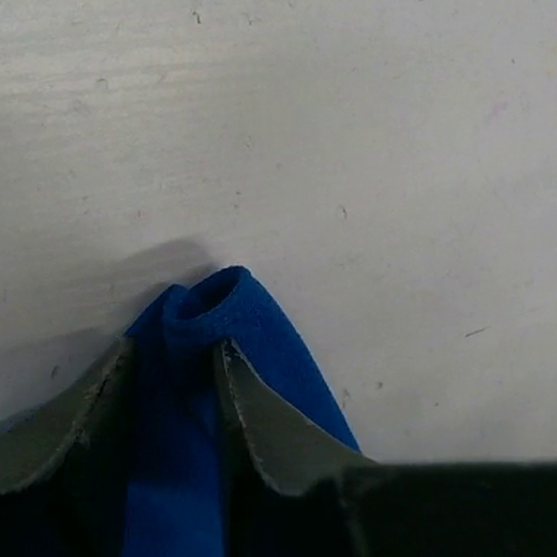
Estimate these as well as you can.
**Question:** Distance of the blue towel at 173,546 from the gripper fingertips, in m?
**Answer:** 0.070 m

